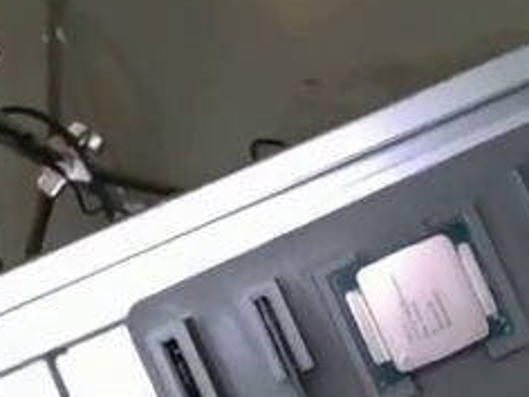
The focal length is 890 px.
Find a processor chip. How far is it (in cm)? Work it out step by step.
Position in the image: (420, 303)
Edges: (360, 331), (483, 276)
Span in pixels = sqrt((483 - 360)^2 + (331 - 276)^2) = 135 px
Actual span: about 4.9 cm
Depth = focal length * actual span / span in pixels = 890 * 4.9 / 135 = 32.3 cm
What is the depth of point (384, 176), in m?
0.35
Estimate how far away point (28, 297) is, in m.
0.35
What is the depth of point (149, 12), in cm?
123.1
